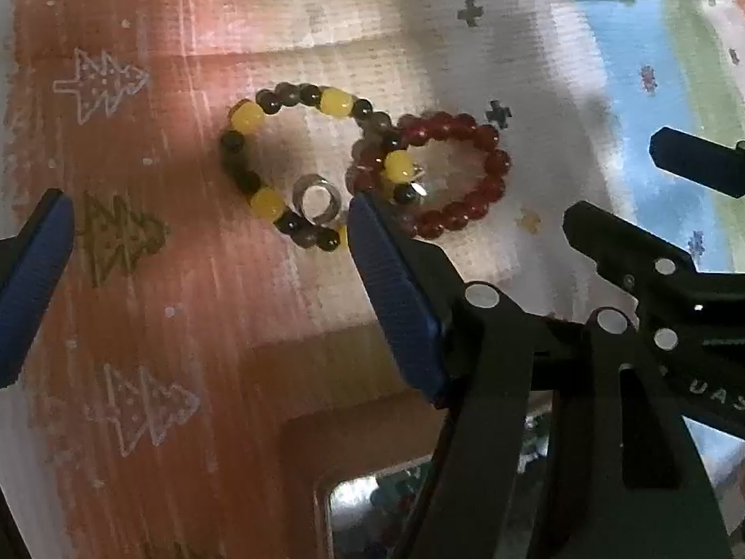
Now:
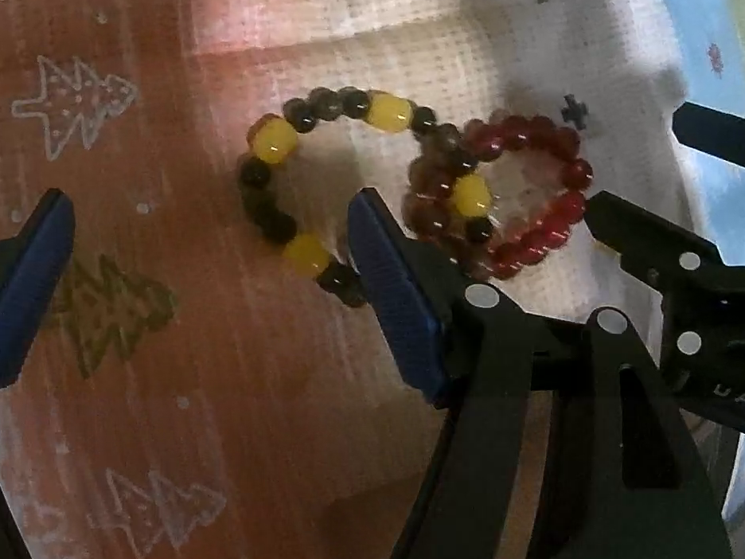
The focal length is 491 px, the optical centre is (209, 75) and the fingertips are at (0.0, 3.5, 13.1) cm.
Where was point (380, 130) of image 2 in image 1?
[329, 117]
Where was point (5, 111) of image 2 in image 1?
[48, 87]
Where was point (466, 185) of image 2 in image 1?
[395, 158]
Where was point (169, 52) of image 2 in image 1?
[173, 51]
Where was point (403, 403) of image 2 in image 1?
[346, 332]
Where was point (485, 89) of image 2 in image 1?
[418, 91]
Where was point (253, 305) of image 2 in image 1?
[227, 240]
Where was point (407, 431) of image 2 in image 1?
[350, 359]
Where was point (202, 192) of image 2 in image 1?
[192, 153]
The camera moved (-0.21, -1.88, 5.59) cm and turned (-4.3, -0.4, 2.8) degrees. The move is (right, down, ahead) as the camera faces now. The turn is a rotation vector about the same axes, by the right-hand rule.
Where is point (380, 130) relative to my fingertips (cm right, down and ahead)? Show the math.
Match in image 1: (329, 117)
Lens distortion: small
With the camera's turn undone = (329, 117) rotated by (4.3, 0.4, -2.8) degrees = (333, 74)
Shift in y = 74 - 130 = -56 px
Pixels from centre = 74 - 75 = -1 px
Depth = (focal length * move down - pixels from centre * move ahead) / shift = (491 * (-1.88) - (-1) * 5.59) / (-56) = (-923.08 - (-5.59)) / (-56) = -917.49 / (-56) = 16.4 cm
Right of the camera: about 6.0 cm
Down from the camera: about 1.9 cm
Offset = (right, down, depth) - fingertips = (6.0, 1.9, 16.4) - (0.0, 3.5, 13.1) = (6.0, -1.6, 3.3) cm
Would the fingertips close on that exact spot? no
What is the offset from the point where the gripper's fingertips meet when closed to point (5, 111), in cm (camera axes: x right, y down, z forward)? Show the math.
Match in image 1: (48, 87)
Lens distortion: small
With the camera's turn undone = (48, 87) rotated by (4.3, 0.4, -2.8) degrees = (52, 58)
Shift in y = 58 - 111 = -53 px
Pixels from centre = 58 - 75 = -17 px
Depth = (focal length * move down - pixels from centre * move ahead) / shift = (491 * (-1.88) - (-17) * 5.59) / (-53) = (-923.08 - (-95.03)) / (-53) = -828.05 / (-53) = 15.6 cm
Right of the camera: about -6.9 cm
Down from the camera: about 1.2 cm
Offset = (right, down, depth) - fingertips = (-6.9, 1.2, 15.6) - (0.0, 3.5, 13.1) = (-6.9, -2.3, 2.5) cm
Would the fingertips close on that exact spot? no
